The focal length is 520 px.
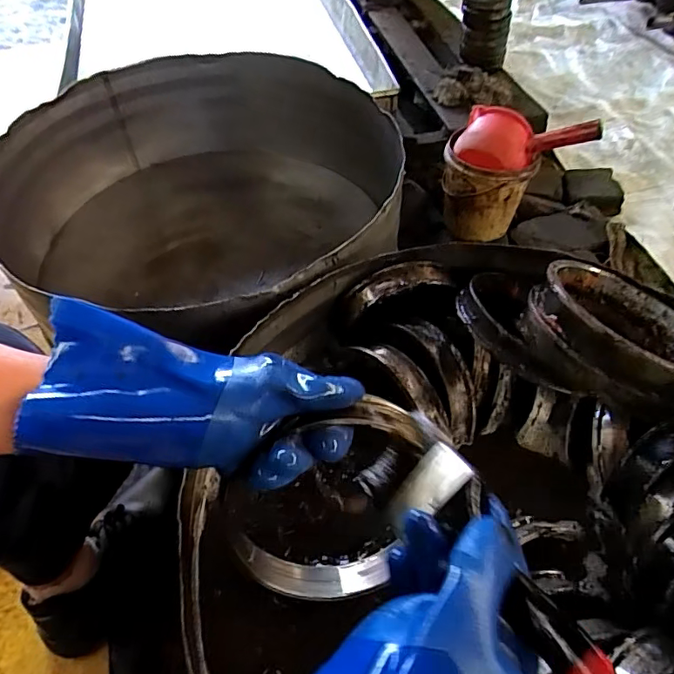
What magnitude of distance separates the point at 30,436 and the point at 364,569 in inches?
11.15

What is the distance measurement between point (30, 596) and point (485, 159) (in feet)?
3.136

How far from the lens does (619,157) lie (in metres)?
1.291

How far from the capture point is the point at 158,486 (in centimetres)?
77.0

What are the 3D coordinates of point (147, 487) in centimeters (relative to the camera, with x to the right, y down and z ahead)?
(-27.9, 22.1, 76.9)

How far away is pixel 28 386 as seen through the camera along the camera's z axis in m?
0.328

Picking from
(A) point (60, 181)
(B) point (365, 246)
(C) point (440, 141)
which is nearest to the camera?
(B) point (365, 246)

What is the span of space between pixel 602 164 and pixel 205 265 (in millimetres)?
1022

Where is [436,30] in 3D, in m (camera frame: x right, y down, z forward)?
(0.283, -0.870, 1.484)

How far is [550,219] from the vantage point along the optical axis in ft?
3.704

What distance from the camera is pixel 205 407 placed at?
347mm

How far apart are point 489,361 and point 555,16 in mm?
1747

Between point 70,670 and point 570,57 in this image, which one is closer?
point 70,670

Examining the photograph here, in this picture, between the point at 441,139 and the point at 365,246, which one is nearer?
the point at 365,246

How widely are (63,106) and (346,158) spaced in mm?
476

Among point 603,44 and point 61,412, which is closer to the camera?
point 61,412

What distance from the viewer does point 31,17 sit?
5.855ft

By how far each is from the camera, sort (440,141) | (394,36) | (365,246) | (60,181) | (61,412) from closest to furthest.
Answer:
(61,412) < (365,246) < (60,181) < (440,141) < (394,36)

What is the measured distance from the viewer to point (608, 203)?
3.771ft

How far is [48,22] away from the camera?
175.1 centimetres

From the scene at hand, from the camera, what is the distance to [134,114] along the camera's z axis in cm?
93.8

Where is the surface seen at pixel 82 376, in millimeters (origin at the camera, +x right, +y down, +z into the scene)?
(-163, 25, 334)

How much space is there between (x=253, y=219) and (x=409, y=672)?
83.5cm
